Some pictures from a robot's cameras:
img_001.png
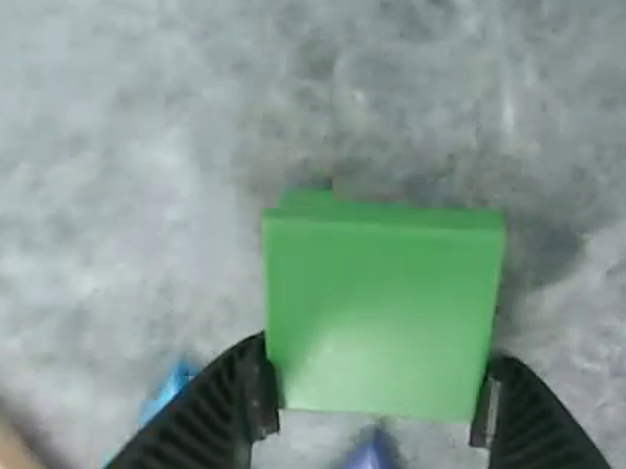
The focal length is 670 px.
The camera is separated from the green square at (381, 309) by 110 mm.
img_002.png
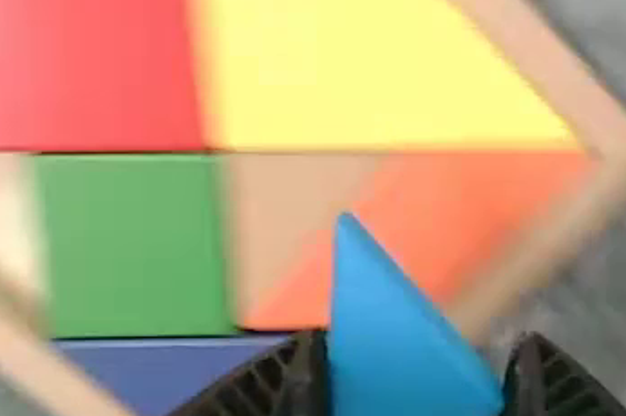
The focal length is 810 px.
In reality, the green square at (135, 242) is 35 mm wide.
